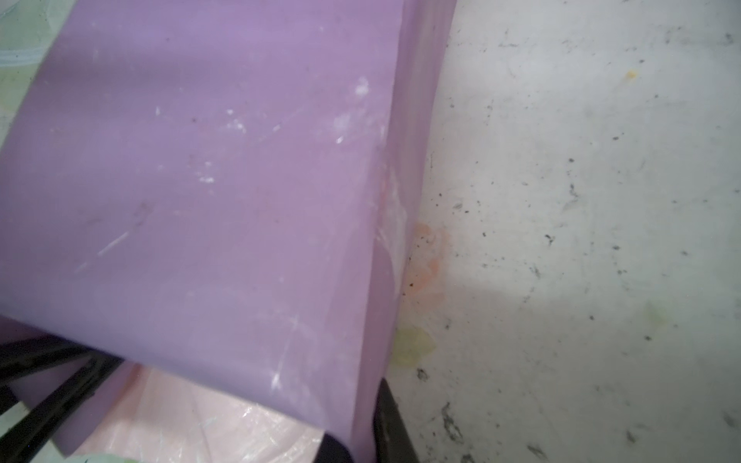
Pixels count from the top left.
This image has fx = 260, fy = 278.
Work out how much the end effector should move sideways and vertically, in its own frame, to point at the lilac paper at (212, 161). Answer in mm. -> 47 mm to the left, 73 mm up
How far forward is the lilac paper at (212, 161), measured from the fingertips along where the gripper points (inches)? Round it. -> 1 in
